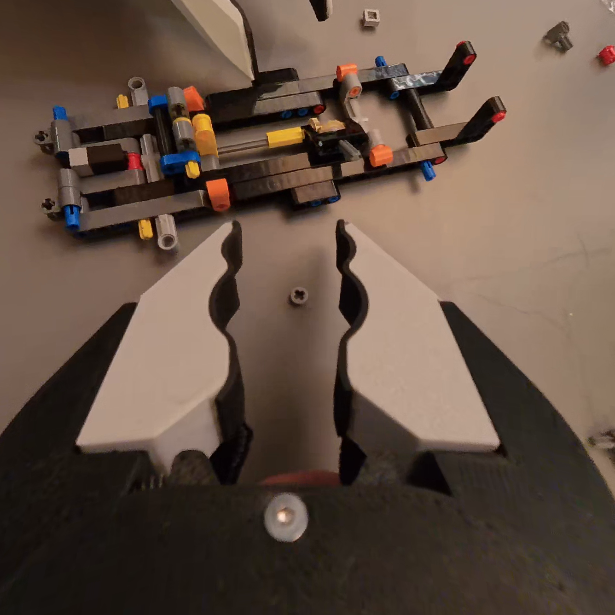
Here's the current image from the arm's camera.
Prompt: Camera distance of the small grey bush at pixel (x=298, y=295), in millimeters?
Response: I'd say 162 mm.

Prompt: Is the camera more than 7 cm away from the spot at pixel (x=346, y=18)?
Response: Yes

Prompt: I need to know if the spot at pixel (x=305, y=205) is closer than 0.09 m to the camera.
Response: No

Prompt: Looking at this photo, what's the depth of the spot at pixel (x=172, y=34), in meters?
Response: Maybe 0.169 m.

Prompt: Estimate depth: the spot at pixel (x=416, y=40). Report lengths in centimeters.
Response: The depth is 18.9 cm.

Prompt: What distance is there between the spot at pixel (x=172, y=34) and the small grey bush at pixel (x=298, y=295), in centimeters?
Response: About 14.8 cm, straight-line.

